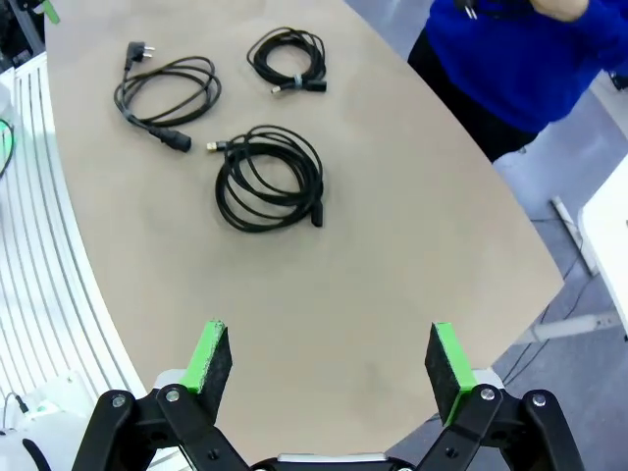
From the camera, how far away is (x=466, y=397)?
93 mm

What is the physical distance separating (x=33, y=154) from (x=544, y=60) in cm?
100.6

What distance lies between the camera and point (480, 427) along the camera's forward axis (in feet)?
0.248

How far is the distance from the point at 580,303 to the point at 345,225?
1.752 metres

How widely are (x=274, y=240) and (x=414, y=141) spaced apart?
26.8 centimetres

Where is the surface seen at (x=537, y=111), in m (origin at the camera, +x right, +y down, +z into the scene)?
(0.423, -0.248, 0.556)

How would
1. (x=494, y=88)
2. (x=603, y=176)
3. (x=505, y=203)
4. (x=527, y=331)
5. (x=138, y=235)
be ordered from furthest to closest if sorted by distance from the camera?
1. (x=603, y=176)
2. (x=527, y=331)
3. (x=494, y=88)
4. (x=505, y=203)
5. (x=138, y=235)

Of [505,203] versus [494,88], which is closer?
[505,203]

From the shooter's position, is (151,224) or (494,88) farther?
(494,88)

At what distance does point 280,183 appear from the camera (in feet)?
1.516

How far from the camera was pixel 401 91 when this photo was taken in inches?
21.77

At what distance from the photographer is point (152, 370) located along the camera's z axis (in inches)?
14.20

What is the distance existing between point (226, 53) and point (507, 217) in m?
0.534

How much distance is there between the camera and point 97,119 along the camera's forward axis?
1.482 feet

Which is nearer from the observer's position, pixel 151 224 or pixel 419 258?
pixel 151 224

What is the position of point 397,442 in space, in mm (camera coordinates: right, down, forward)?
(98, 246, 376)

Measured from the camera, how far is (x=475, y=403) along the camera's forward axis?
85 millimetres

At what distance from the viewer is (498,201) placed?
1.677 ft

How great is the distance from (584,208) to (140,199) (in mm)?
778

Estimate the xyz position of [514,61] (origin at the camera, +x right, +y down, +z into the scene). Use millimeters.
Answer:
(346, -314, 496)

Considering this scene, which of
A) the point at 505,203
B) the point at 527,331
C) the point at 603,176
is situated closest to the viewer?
the point at 505,203

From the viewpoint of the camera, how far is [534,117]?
57.5 cm

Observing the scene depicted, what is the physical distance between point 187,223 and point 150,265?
0.071 metres
